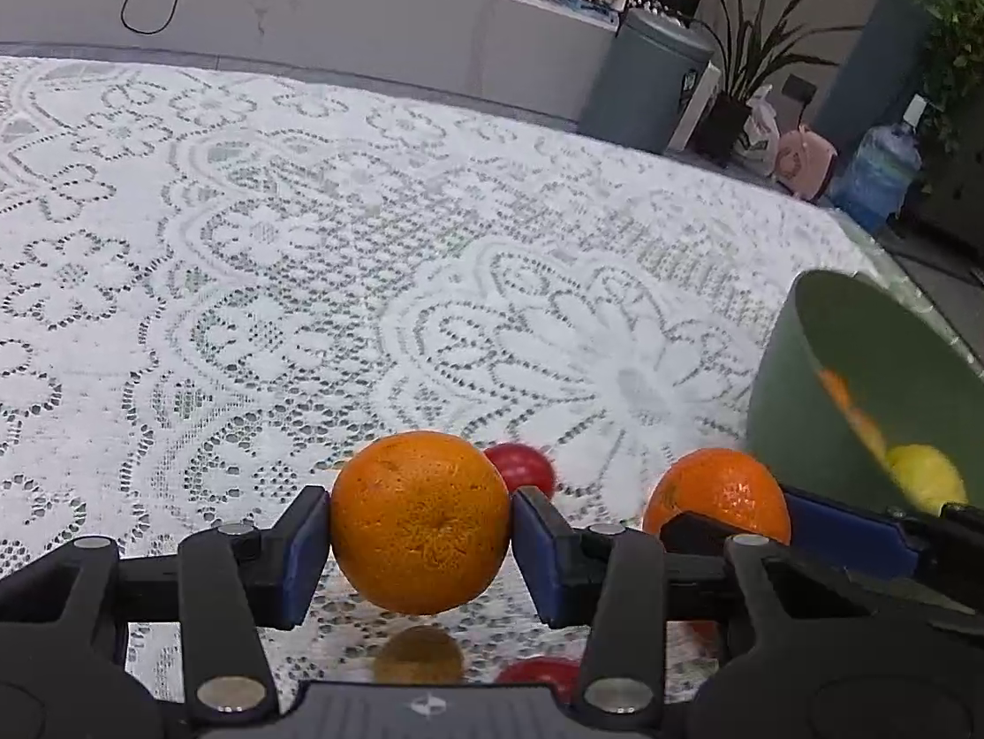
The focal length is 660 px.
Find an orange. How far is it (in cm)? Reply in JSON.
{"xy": [422, 522], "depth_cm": 13.6}
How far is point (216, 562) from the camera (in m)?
0.093
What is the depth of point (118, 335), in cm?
25.0
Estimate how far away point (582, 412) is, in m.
0.293
